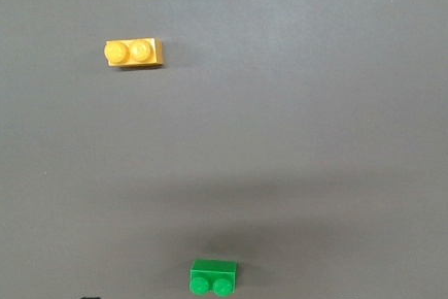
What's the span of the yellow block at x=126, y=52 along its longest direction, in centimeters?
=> approx. 7.1 cm
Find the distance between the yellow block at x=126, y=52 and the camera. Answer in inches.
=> approx. 19.6 in
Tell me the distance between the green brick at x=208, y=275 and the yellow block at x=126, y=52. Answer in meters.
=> approx. 0.317 m
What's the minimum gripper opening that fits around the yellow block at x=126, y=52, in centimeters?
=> approx. 3.3 cm
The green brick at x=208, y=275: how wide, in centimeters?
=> approx. 4.3 cm
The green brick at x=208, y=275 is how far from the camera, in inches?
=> approx. 21.8 in
